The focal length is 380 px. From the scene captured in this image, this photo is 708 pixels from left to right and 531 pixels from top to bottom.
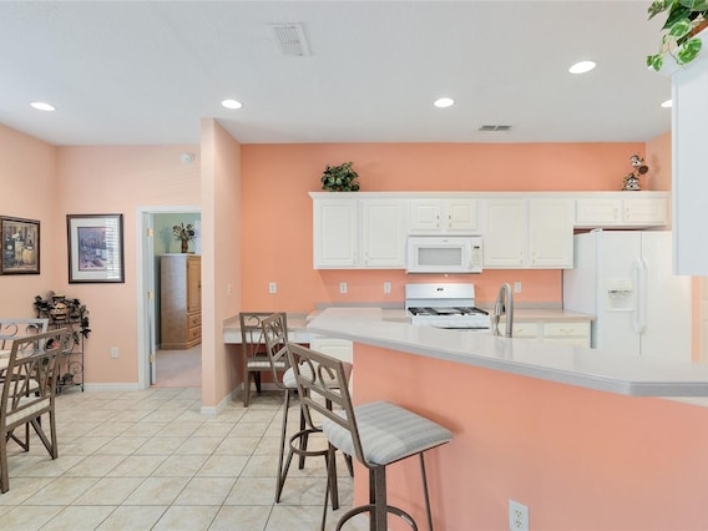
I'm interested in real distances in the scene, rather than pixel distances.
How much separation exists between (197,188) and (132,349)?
1.96 m

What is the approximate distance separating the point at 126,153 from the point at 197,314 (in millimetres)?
3158

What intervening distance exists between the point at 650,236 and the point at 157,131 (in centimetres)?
482

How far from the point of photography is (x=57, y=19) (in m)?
2.16

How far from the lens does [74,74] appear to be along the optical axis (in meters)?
2.78

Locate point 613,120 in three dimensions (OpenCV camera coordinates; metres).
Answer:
(2.43, -1.35, 3.53)

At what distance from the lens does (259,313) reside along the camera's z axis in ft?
12.3

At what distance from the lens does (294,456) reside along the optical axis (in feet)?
9.04

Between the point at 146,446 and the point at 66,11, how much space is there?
2.92 metres

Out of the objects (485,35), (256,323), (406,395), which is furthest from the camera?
(256,323)

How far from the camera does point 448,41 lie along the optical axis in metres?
2.31

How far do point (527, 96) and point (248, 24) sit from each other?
85.9 inches

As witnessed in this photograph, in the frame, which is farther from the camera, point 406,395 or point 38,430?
point 38,430

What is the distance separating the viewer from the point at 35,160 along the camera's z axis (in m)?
4.14

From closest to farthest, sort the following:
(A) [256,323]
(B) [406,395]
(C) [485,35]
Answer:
(B) [406,395] → (C) [485,35] → (A) [256,323]

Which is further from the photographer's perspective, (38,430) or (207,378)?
(207,378)

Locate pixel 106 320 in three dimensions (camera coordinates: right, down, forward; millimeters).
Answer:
(-2802, 629, 4422)

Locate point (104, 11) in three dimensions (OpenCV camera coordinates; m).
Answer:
(-1.34, -1.36, 2.09)

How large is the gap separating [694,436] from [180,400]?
13.7 ft

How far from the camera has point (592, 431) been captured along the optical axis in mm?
1223

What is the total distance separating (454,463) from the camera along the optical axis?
1.57m

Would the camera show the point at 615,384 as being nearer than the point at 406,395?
Yes

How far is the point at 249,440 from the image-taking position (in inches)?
121
